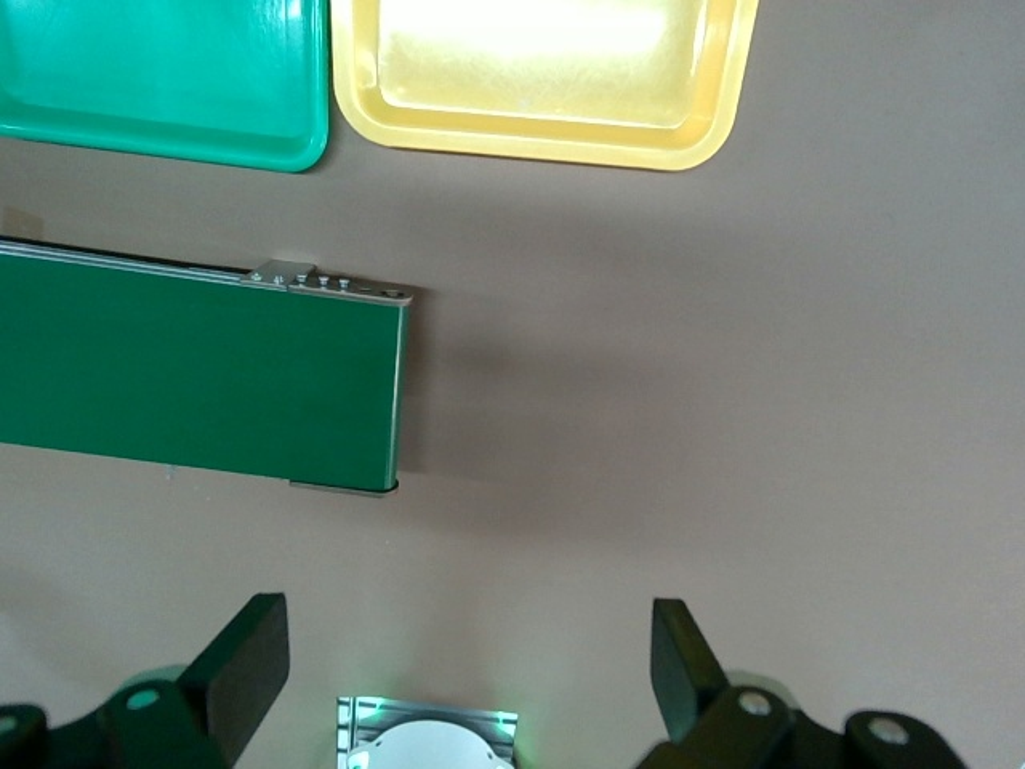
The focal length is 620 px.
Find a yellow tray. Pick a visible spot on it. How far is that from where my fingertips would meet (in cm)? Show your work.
Where the fingertips would meet: at (475, 612), depth ≈ 16.4 cm
Yellow tray: at (582, 80), depth ≈ 42.4 cm
Ahead = object depth - fingertip depth = 42.4 - 16.4 = 26.0 cm
Right of the fingertips ≈ 5.6 cm
Down from the fingertips ≈ -27.1 cm
Distance = sqrt(ahead^2 + right^2 + down^2) = sqrt(26.0^2 + 5.6^2 + (-27.1)^2) = 38.0 cm
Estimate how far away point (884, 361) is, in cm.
50.3
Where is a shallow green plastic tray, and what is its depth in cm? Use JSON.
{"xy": [215, 80], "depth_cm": 42.8}
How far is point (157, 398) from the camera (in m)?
0.449
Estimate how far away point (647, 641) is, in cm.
63.0
